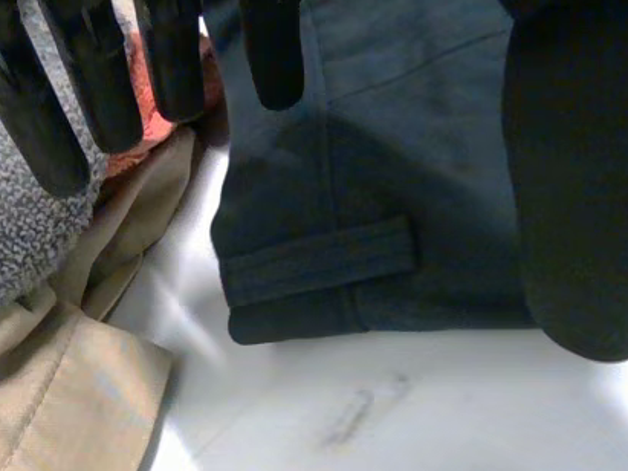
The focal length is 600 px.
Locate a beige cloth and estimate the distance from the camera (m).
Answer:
(32,435), 0.156 m

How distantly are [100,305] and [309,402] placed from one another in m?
0.116

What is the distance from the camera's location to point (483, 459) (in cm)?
11.7

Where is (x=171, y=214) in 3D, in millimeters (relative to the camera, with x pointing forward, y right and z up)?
(268, -64, 9)

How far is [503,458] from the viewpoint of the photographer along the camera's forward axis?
11.5cm

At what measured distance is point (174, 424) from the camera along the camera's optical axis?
16.8 cm

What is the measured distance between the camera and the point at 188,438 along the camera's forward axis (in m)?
0.162

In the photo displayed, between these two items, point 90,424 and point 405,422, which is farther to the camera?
point 90,424

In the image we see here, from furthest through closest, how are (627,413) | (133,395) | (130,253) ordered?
1. (130,253)
2. (133,395)
3. (627,413)

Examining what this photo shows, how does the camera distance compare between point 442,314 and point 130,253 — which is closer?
point 442,314

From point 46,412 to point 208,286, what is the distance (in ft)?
0.234

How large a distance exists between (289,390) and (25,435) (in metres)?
0.074

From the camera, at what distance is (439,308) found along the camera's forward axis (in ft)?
0.467

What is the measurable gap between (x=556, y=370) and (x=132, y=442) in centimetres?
11.2

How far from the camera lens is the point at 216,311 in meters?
0.199

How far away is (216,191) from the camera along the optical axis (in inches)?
10.38

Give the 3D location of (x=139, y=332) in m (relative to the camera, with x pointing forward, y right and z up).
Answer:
(0.212, -0.063, -0.035)

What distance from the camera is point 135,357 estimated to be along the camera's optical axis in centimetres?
18.2
